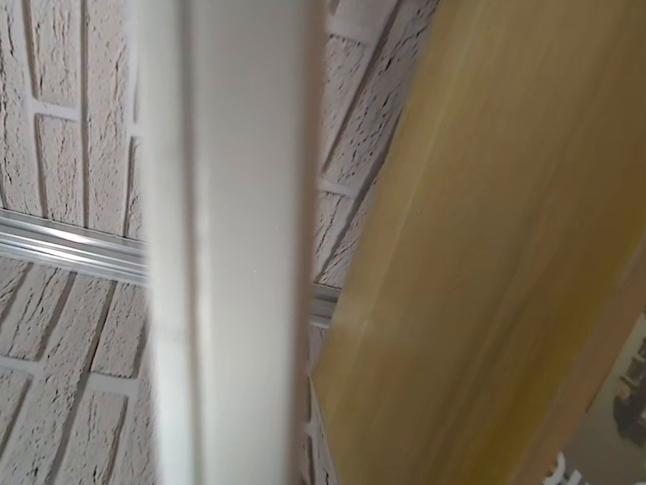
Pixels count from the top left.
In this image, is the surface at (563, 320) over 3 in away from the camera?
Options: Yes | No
Yes
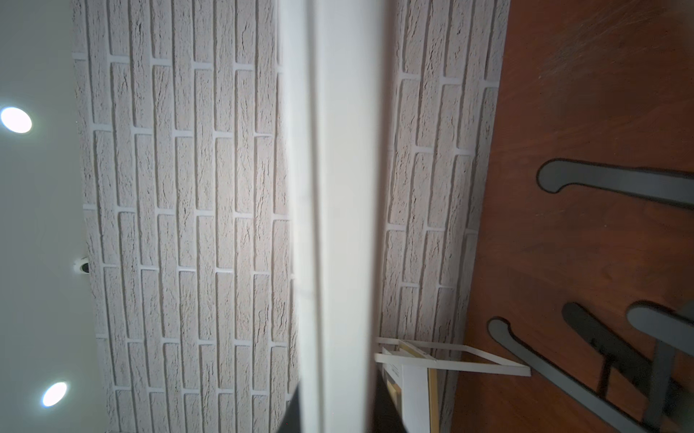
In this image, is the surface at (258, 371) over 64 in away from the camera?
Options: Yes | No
No
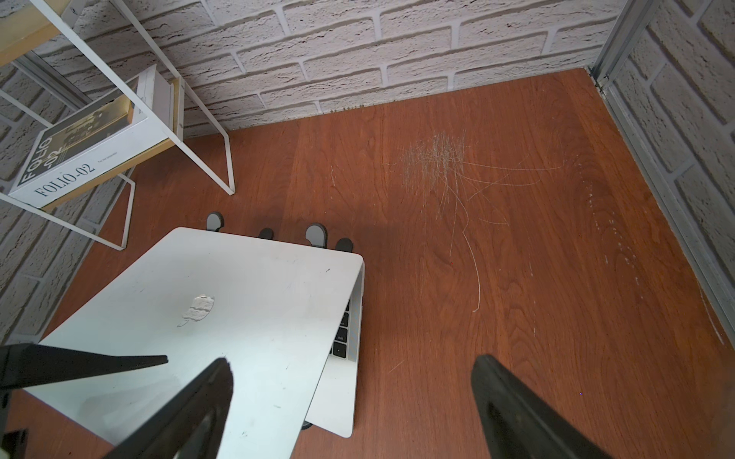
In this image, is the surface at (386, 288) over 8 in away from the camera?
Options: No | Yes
Yes
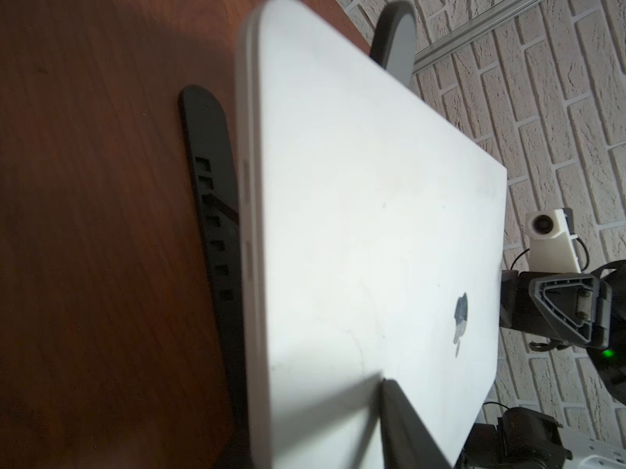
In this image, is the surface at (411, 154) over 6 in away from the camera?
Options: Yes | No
No
